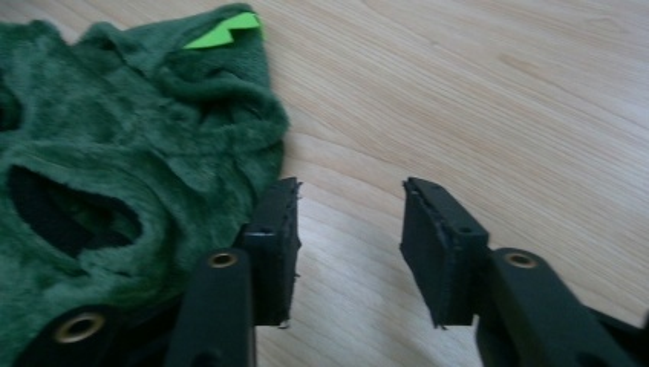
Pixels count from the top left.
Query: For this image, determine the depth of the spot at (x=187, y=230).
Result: Approximately 4.2 inches.
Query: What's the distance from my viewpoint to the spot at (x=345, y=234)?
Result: Somewhere near 5.1 inches.
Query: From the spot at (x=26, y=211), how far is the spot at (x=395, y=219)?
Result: Just about 4.7 inches.
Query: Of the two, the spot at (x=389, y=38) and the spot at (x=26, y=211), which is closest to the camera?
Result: Closer: the spot at (x=26, y=211)
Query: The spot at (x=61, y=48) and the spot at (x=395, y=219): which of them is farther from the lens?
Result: I think the spot at (x=61, y=48).
